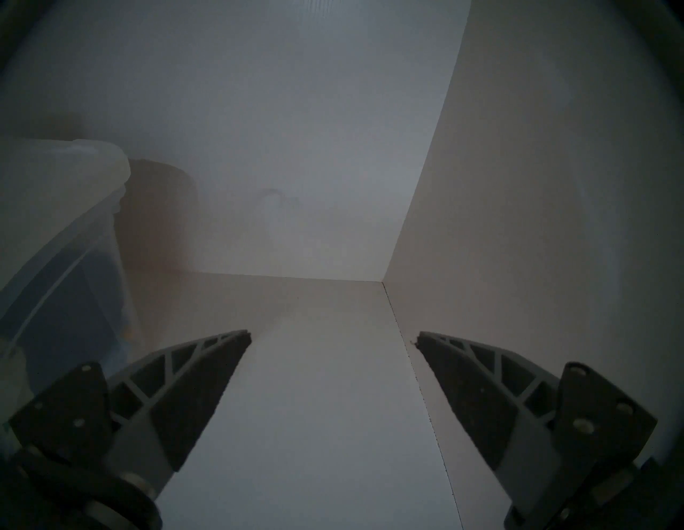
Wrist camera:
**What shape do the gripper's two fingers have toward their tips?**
They taper to a point, like wedges or triangles.

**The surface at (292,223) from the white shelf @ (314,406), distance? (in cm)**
About 26 cm.

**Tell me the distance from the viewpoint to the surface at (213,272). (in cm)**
It's 45 cm away.

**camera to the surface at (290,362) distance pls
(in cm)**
It's 34 cm away.

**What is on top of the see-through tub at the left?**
a whitish lid

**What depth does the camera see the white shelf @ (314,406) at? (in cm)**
30 cm or so.

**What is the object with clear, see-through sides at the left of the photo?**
a plastic storage container

